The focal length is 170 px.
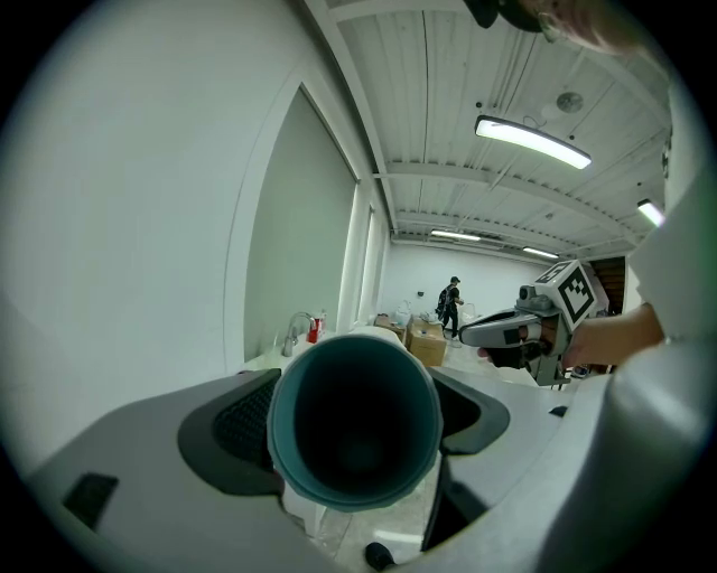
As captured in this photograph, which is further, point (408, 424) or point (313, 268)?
point (313, 268)

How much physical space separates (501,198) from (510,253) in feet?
8.64

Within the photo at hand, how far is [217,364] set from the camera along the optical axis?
48.7cm

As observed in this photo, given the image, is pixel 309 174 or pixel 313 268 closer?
pixel 309 174

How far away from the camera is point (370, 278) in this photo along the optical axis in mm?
3152

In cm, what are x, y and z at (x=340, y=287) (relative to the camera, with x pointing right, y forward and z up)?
(-20.4, 209.3, -0.2)

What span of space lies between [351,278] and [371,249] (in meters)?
1.17

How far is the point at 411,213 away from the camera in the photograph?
3.70 meters

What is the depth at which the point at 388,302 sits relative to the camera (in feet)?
16.46

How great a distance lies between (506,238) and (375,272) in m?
3.79

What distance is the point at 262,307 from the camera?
88.9 centimetres

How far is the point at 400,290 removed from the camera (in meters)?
4.90

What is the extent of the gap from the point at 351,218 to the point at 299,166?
1.19 metres

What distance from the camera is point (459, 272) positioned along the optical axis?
445.1 cm

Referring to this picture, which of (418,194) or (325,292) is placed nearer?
(325,292)

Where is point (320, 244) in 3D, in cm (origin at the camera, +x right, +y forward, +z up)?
(-31.6, 146.6, 38.0)

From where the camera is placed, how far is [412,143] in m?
1.64

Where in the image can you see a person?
(450, 304)
